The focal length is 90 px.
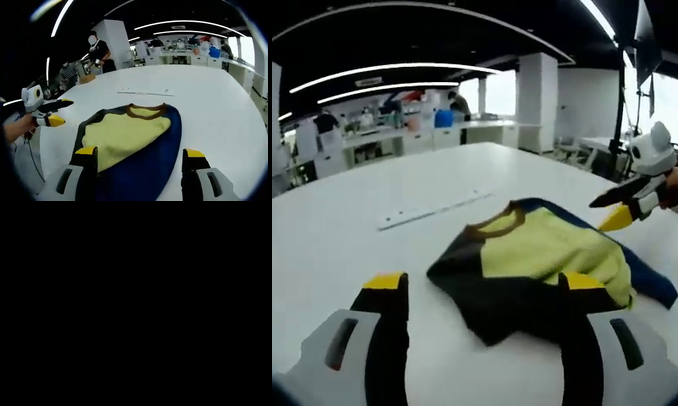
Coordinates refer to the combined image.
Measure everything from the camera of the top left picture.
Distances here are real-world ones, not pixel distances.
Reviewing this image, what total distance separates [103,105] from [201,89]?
0.453m

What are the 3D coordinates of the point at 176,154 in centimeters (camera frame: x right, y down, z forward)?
(7.4, 9.0, 14.3)

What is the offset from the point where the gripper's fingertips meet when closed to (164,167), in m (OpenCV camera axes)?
(0.035, 0.052, 0.001)

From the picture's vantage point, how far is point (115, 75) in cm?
89.6

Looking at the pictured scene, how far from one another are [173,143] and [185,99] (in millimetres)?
190

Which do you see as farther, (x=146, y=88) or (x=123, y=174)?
(x=146, y=88)

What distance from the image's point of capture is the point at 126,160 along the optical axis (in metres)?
0.153

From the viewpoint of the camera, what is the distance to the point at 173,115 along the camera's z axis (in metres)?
0.215

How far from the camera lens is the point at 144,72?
2.263 feet

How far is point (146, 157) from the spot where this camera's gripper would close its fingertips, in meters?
0.049

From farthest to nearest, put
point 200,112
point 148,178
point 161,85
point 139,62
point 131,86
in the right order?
point 139,62 > point 131,86 > point 161,85 > point 200,112 > point 148,178

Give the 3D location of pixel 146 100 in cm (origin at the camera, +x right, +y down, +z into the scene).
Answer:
(3.1, -2.6, 33.8)

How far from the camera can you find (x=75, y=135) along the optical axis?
10.24 inches

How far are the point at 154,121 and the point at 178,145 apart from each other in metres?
0.089

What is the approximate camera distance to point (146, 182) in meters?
0.110

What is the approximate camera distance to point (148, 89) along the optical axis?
0.408m

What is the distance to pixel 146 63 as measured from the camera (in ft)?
6.932

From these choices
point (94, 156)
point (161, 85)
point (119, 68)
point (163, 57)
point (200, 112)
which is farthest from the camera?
point (119, 68)

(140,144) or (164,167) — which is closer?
(164,167)

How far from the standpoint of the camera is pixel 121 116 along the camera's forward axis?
0.872 ft

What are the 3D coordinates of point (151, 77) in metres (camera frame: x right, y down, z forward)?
(0.085, -0.194, 0.550)

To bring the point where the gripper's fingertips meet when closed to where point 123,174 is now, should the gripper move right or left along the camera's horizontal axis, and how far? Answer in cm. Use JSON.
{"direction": "left", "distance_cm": 3.9}

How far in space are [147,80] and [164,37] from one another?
6311 millimetres

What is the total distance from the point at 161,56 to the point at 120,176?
7.767 feet

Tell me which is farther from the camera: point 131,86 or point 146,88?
point 131,86

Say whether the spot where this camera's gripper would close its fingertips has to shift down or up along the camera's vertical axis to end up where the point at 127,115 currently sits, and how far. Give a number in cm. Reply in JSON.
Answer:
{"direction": "up", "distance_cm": 3.1}

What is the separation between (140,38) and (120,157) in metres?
6.515
